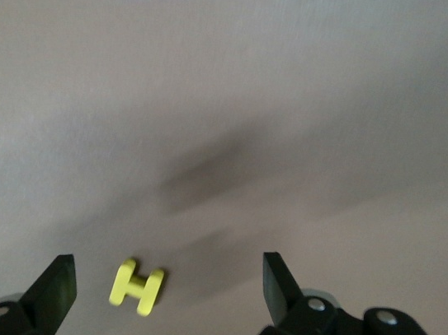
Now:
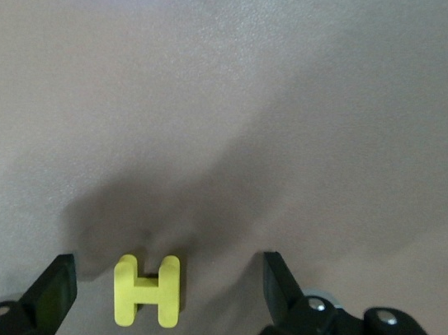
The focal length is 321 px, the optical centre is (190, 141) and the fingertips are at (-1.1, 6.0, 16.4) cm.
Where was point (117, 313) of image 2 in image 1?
[112, 294]
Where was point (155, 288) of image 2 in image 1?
[141, 288]
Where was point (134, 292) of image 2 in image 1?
[127, 286]
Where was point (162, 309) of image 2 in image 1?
[142, 302]
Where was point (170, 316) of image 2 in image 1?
[147, 307]
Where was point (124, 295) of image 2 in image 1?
[120, 285]
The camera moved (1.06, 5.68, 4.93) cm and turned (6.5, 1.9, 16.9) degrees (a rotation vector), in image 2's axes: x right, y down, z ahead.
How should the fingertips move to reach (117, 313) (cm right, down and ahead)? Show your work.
Same point in image 1: (112, 294)
Lens distortion: small
Corrected for the turn = (112, 294) rotated by (-6.5, -1.9, -16.9) degrees = (152, 362)
Parallax in y = 362 - 313 = 49 px
Pixels from centre = 362 - 141 = 221 px
Depth = (focal length * move down - pixels from centre * move ahead) / parallax = (321 * 5.68 - 221 * 4.93) / 49 = (1823.28 - 1089.53) / 49 = 733.75 / 49 = 15.0 cm
Right of the camera = (x - centre x) * depth / focal length = (117 - 190) * 15.0 / 321 = -3.4 cm
Down from the camera = (y - centre y) * depth / focal length = (313 - 141) * 15.0 / 321 = 8.0 cm
Offset = (right, down, depth) - fingertips = (-3.4, 8.0, 15.0) - (-1.1, 6.0, 16.4) = (-2.3, 2.0, -1.4) cm
Between the fingers? no
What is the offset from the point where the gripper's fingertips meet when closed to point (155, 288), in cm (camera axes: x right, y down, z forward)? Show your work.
Same point in image 1: (141, 288)
Lens distortion: small
Corrected for the turn = (141, 288) rotated by (-6.5, -1.9, -16.9) degrees = (180, 345)
Parallax in y = 345 - 288 = 57 px
Pixels from centre = 345 - 141 = 204 px
Depth = (focal length * move down - pixels from centre * move ahead) / parallax = (321 * 5.68 - 204 * 4.93) / 57 = (1823.28 - 1005.72) / 57 = 817.56 / 57 = 14.3 cm
Right of the camera = (x - centre x) * depth / focal length = (155 - 190) * 14.3 / 321 = -1.6 cm
Down from the camera = (y - centre y) * depth / focal length = (288 - 141) * 14.3 / 321 = 6.5 cm
Offset = (right, down, depth) - fingertips = (-1.6, 6.5, 14.3) - (-1.1, 6.0, 16.4) = (-0.5, 0.5, -2.1) cm
Between the fingers? yes
